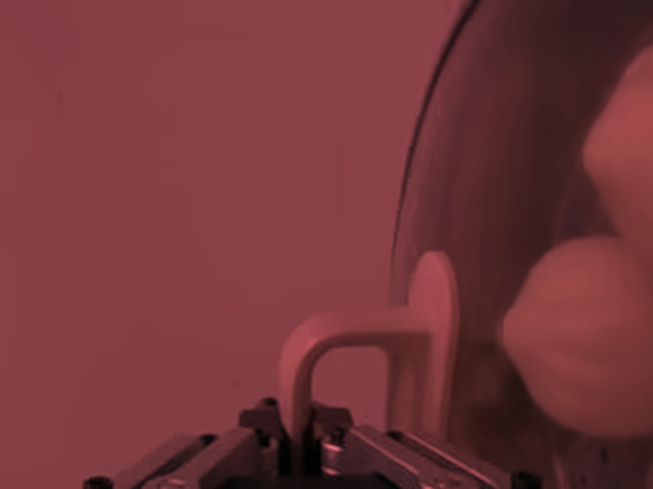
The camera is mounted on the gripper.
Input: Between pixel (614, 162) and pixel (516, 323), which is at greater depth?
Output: pixel (516, 323)
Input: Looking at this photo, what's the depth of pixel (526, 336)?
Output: Estimated at 0.257 metres.
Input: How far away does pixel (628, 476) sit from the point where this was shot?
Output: It's 0.281 metres away.
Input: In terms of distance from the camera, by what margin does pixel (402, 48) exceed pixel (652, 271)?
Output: Close to 0.271 metres.
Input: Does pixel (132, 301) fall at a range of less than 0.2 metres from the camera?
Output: Nope
